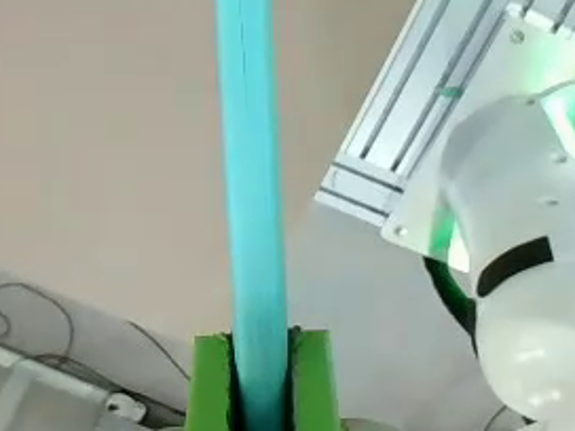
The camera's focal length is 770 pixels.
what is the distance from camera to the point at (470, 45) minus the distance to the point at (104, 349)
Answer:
-137.2cm
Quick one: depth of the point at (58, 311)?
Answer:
190.7cm
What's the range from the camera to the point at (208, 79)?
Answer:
48.3cm
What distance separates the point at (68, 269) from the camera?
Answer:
59.7cm
